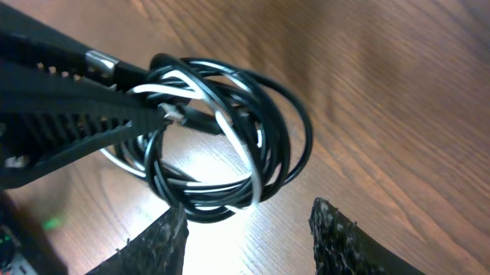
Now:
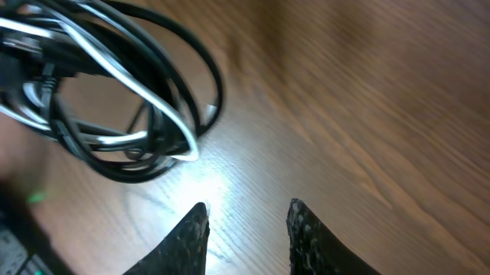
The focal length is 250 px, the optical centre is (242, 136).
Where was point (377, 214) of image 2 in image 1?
[409, 247]
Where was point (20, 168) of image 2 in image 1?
[39, 194]
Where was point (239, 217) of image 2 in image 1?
[268, 248]
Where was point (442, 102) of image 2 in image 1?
[472, 138]
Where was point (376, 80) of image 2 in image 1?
[405, 115]
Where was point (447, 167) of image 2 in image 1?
[480, 201]
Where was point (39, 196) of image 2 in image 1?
[56, 222]
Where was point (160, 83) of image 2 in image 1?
[252, 145]
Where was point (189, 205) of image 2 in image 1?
[216, 235]
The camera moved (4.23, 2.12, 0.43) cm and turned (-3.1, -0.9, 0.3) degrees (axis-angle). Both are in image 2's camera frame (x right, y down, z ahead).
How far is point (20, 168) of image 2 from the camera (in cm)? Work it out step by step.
In image 1: (39, 194)
Lens distortion: small
With the camera's turn undone = (39, 194) rotated by (3.1, 0.9, -0.3) degrees = (48, 180)
Shift in x = 48 - 20 = 28 px
Pixels from centre = 48 - 242 = -194 px
Depth = (focal length × move right - pixels from centre × move ahead) / shift = (250 × 4.23 - (-194) × 0.43) / 28 = (1057.5 - (-83.42)) / 28 = 1140.92 / 28 = 40.7 cm
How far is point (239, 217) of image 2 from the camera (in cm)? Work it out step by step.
In image 1: (268, 248)
Lens distortion: small
With the camera's turn undone = (268, 248) rotated by (3.1, 0.9, -0.3) degrees = (272, 232)
Shift in x = 272 - 239 = 33 px
Pixels from centre = 272 - 242 = 30 px
Depth = (focal length × move right - pixels from centre × move ahead) / shift = (250 × 4.23 - 30 × 0.43) / 33 = (1057.5 - 12.9) / 33 = 1044.6 / 33 = 31.7 cm
